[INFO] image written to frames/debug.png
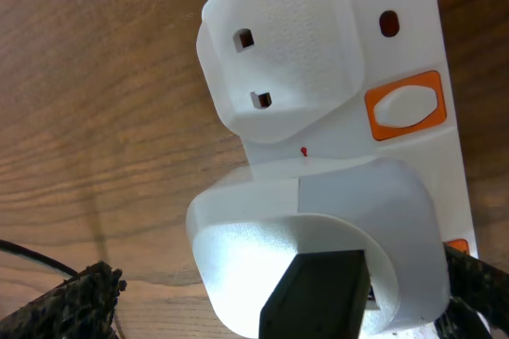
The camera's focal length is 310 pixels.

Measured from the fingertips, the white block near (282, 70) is 2.5 inches away.
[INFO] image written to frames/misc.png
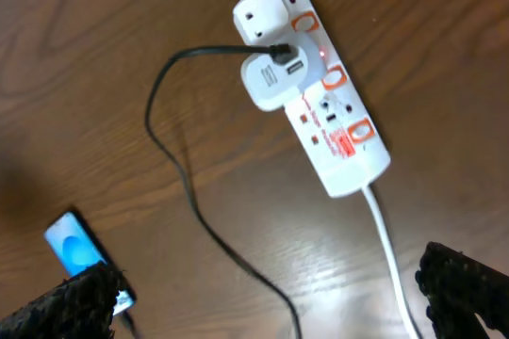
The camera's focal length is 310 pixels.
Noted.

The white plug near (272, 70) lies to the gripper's right.
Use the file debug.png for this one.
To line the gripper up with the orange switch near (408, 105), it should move 1.7 inches right and 2.0 inches up.
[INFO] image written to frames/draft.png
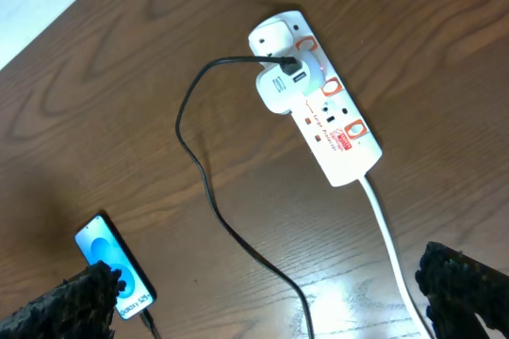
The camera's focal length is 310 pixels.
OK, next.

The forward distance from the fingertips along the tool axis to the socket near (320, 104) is 10.4 inches.
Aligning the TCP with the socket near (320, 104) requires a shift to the right.
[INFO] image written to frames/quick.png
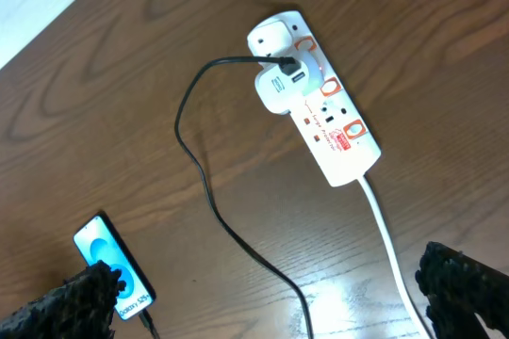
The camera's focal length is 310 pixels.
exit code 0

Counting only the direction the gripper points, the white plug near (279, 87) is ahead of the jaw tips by 9.9 inches.
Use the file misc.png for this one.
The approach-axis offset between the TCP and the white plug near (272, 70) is 7.5 inches.
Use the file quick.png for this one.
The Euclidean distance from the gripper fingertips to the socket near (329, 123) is 10.5 inches.
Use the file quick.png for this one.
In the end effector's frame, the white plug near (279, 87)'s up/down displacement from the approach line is 0.6 inches up.
